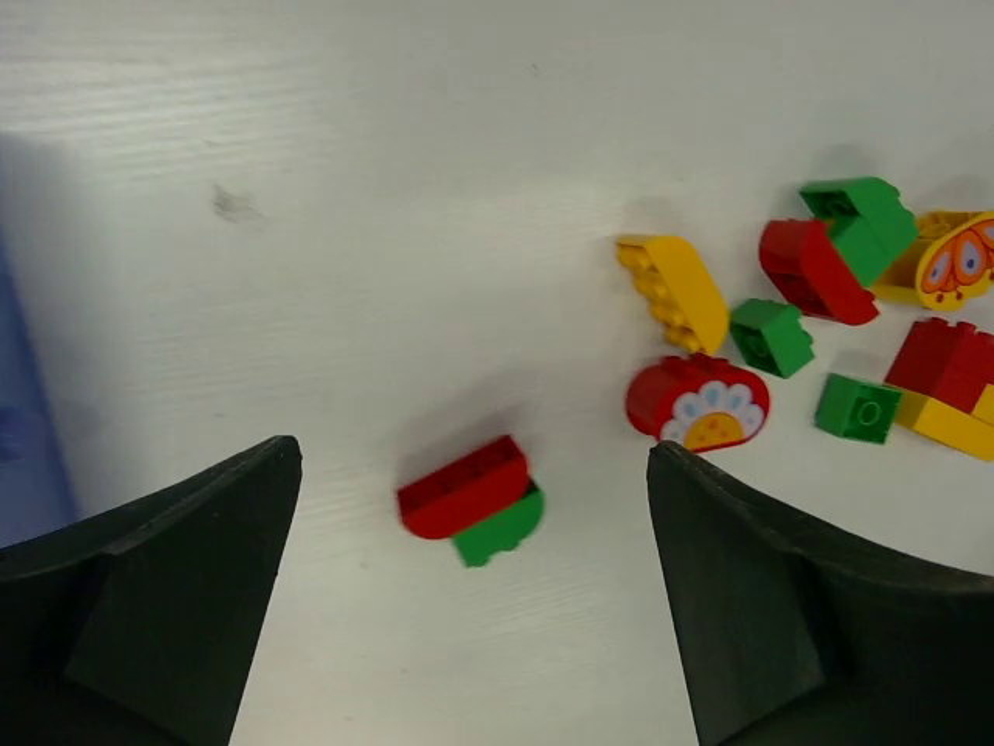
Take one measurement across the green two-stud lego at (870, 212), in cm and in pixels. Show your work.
Real size ≈ 3.9 cm
Edges: (831, 239), (898, 194)
Size in the image = √((898 - 831)² + (239 - 194)²) = 81 px
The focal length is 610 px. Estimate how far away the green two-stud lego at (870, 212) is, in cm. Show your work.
Depth = focal length · real size / size in the image = 610 · 3.9 / 81 = 29.4 cm
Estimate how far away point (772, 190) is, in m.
0.30
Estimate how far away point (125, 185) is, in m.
0.24
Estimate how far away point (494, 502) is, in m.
0.27
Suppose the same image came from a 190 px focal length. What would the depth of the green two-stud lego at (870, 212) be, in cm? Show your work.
Depth = focal length · real size / size in the image = 190 · 3.9 / 81 = 9.1 cm
